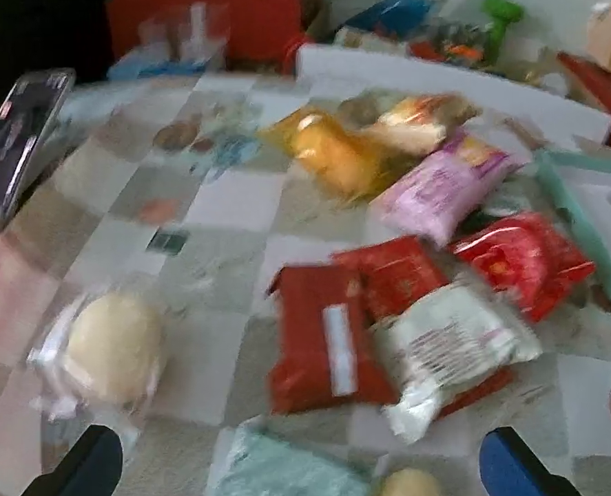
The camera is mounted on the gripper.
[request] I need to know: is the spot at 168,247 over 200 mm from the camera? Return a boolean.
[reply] true
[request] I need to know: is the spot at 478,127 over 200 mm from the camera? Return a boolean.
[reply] true
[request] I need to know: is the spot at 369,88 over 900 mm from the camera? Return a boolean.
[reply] false
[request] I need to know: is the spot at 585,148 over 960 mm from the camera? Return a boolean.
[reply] false
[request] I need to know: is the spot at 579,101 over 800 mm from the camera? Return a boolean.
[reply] false
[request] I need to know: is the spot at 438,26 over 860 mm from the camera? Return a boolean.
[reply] false
